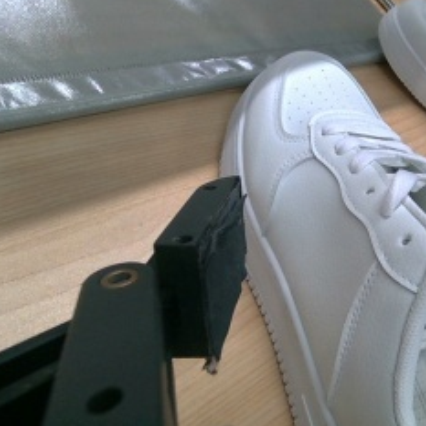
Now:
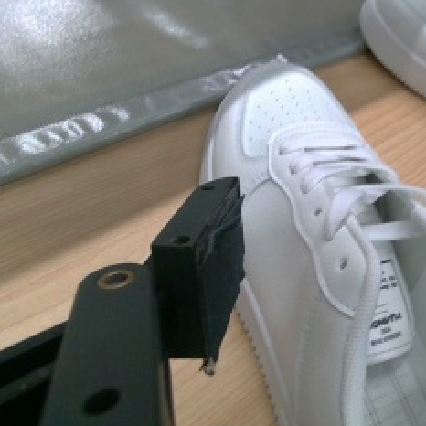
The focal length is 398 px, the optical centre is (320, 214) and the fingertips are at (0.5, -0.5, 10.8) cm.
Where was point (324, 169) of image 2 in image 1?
[370, 153]
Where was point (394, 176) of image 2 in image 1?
out of view
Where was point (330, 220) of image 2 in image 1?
[391, 197]
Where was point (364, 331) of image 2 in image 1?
out of view
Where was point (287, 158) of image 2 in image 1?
[332, 139]
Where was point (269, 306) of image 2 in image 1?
[303, 285]
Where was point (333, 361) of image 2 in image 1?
[389, 337]
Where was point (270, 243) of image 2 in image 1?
[312, 220]
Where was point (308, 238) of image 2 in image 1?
[360, 215]
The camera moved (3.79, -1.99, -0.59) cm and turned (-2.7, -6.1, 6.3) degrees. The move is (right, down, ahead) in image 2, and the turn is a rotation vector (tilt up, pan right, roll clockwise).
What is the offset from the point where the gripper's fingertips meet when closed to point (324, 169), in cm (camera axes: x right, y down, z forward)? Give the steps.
In image 1: (370, 153)
Lens distortion: small
Corrected for the turn = (370, 153) rotated by (2.7, 6.1, -6.3) degrees = (406, 125)
Disparity in x = 406 − 324 = 82 px
Pixels from centre = 406 − 320 = 86 px
Depth = (focal length × move right − pixels from centre × move ahead) ÷ disparity = (398 × 3.79 − 86 × (-0.59)) ÷ 82 = (1508.42 − (-50.74)) ÷ 82 = 1559.16 ÷ 82 = 19.0 cm
Right of the camera = (x − centre x) × depth ÷ focal length = (324 − 320) × 19.0 ÷ 398 = 0.2 cm
Down from the camera = (y − centre y) × depth ÷ focal length = (169 − 214) × 19.0 ÷ 398 = -2.1 cm
From the fingertips = (right, down, depth) − fingertips = (0.2, -2.1, 19.0) − (0.5, -0.5, 10.8) = (-0.3, -1.6, 8.2) cm
Between the fingers? no
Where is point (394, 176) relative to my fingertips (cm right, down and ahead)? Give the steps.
In image 1: out of view, so can't triangulate
Estimated depth ≈ 19.3 cm
Right of the camera = (x − centre x) × depth ÷ focal length = (394 − 320) × 19.3 ÷ 398 = 3.6 cm
Down from the camera = (y − centre y) × depth ÷ focal length = (176 − 214) × 19.3 ÷ 398 = -1.8 cm
From the fingertips = (right, down, depth) − fingertips = (3.6, -1.8, 19.3) − (0.5, -0.5, 10.8) = (3.1, -1.3, 8.5) cm
Between the fingers? no
